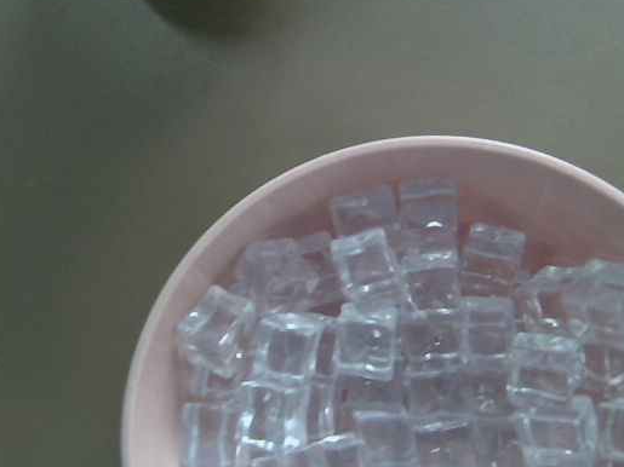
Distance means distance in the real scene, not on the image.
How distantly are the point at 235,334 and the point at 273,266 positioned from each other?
29 millimetres

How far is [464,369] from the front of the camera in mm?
223

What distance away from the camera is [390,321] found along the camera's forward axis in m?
0.218

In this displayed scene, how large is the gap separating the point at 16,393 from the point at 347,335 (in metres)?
0.177

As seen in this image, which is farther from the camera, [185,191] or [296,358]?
[185,191]

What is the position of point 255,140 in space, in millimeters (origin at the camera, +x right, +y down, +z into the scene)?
(-28, -46, 279)

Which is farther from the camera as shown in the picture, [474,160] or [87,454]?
[87,454]

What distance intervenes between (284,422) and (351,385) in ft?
0.099

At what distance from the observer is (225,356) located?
0.208m

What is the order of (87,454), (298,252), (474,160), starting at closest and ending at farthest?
1. (474,160)
2. (298,252)
3. (87,454)

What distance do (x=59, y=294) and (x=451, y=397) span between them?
0.633 ft

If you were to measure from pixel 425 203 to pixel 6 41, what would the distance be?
0.227 metres

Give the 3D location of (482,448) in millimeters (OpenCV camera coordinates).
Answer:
(67, 85, 221)

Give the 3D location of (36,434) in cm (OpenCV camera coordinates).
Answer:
(-13.8, 10.2, 27.3)

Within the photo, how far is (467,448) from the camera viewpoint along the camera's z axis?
0.730 feet

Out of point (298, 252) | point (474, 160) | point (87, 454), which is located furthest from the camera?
point (87, 454)

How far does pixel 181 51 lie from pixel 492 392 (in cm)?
21.4

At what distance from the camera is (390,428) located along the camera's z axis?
222mm

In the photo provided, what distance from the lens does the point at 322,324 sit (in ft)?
0.708

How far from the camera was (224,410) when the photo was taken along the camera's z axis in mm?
213

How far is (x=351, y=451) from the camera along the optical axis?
0.218m

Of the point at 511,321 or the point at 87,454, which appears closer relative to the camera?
the point at 511,321

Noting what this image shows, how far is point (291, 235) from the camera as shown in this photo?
21.3 centimetres
